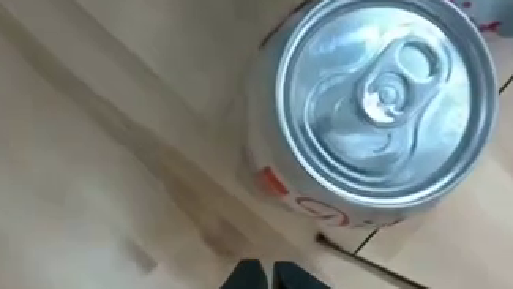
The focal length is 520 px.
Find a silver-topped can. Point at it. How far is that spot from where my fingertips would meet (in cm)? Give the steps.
Where the fingertips would meet: pixel (281, 287), depth: about 10.9 cm
Silver-topped can: pixel (387, 98), depth: about 11.9 cm
Ahead = object depth - fingertip depth = 11.9 - 10.9 = 1.0 cm
Right of the fingertips: about 2.6 cm
Down from the fingertips: about -4.2 cm
Total distance = sqrt(ahead^2 + right^2 + down^2) = sqrt(1.0^2 + 2.6^2 + (-4.2)^2) = 5.0 cm
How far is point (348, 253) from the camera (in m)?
0.286
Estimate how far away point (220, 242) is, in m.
0.287
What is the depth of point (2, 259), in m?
0.280
